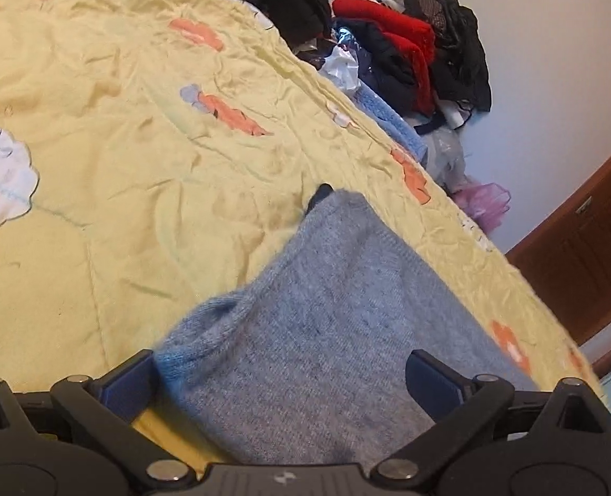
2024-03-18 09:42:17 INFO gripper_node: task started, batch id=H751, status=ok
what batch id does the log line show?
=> the batch id in the log is H751.
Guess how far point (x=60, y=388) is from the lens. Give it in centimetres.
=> 8.0 centimetres
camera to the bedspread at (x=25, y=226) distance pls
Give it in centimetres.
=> 13.6 centimetres
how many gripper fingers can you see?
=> two
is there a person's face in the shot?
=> no, there isn't
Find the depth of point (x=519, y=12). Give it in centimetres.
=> 183.8 centimetres
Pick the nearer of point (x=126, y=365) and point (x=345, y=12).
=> point (x=126, y=365)
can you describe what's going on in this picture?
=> a grey knitted garment is lying on a patterned yellow sheet, with the gripper's two fingers at the bottom of the view on either side of part of it. behind the sheet there's a messy pile of clothes and plastic bags against a pale wall. a brown wooden door or similar panel is at the right edge.
